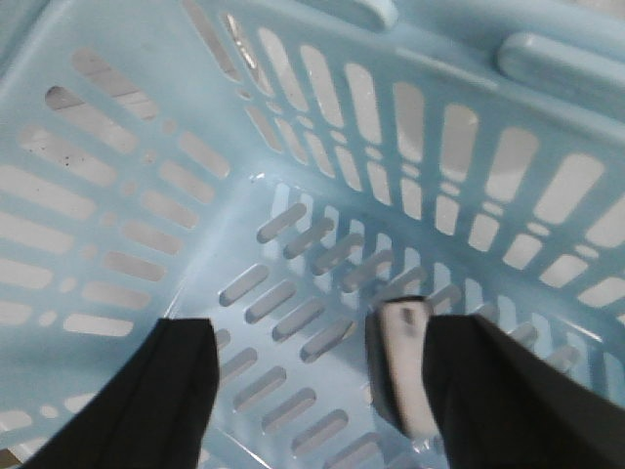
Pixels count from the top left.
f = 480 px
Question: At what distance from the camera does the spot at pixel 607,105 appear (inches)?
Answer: 4.7

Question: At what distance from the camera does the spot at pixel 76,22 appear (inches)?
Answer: 7.4

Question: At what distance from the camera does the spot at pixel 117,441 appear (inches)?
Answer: 3.0

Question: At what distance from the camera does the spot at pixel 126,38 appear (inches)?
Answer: 8.1

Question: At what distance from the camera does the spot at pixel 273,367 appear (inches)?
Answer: 11.6

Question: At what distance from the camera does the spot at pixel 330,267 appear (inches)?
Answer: 11.9

